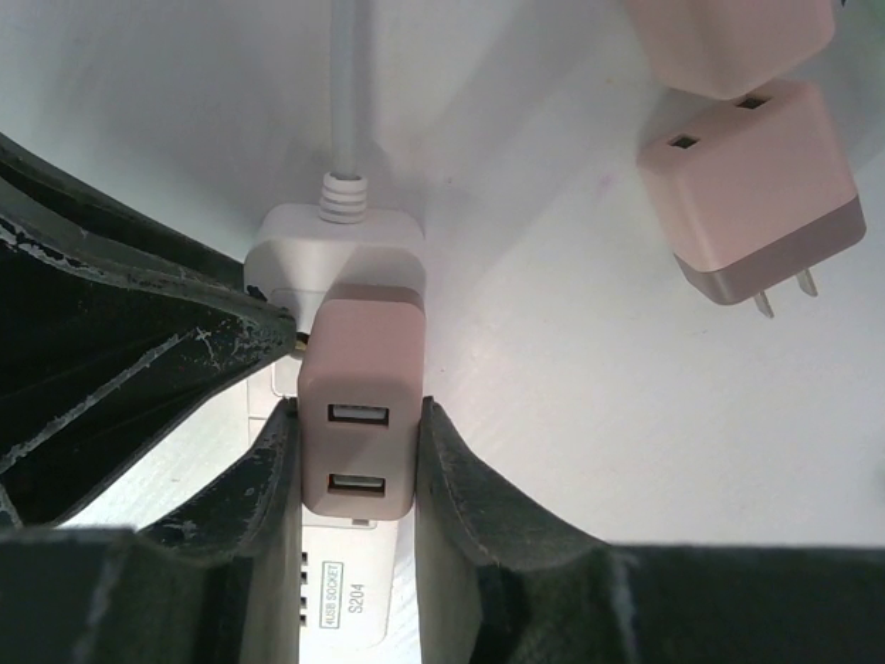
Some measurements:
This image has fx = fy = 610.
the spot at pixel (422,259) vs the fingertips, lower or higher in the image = higher
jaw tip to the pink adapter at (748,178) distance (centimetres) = 11
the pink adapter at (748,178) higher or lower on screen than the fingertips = higher
